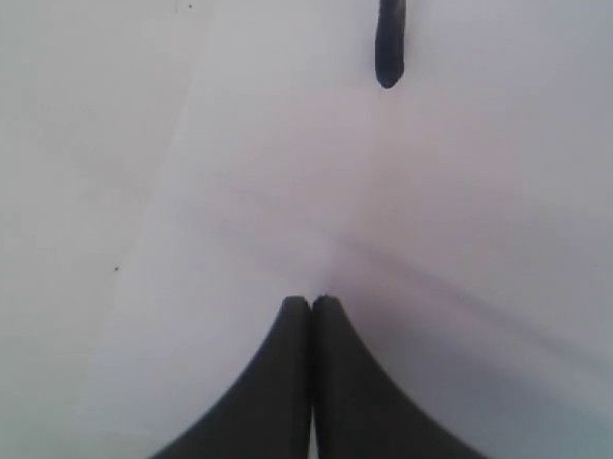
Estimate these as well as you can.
[request] Is the spot at pixel <452, 393> further away from the camera than the spot at pixel <100, 214>?
[reply] no
[request] Please tell me the depth of the paper located at <441, 232> as seen from the camera.
[reply] 14.4 cm
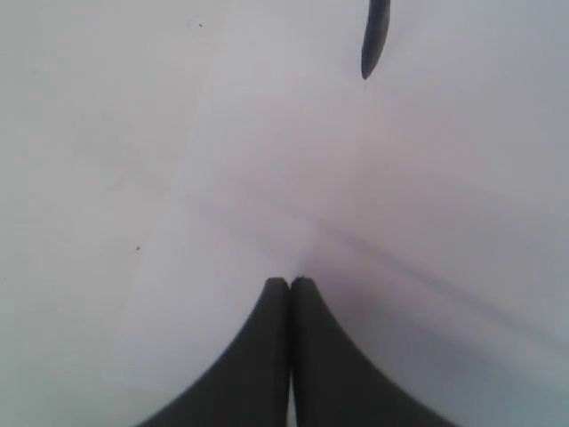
[request] Please tell me the depth of the paper located at <258, 160> as seen from the camera.
[reply] 16.0 cm
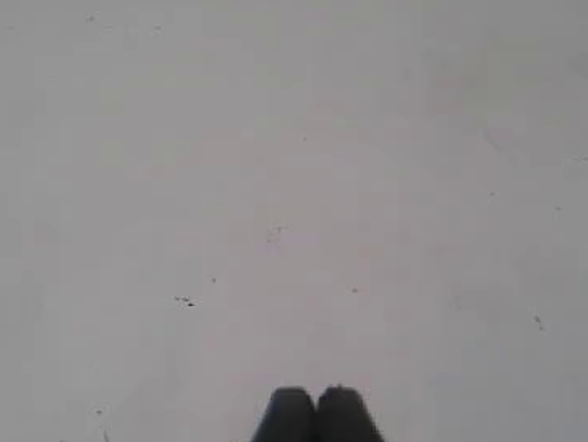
[request] Please tell me the depth of the spot at pixel <227, 191> as seen from the camera.
[reply] 38.0 cm
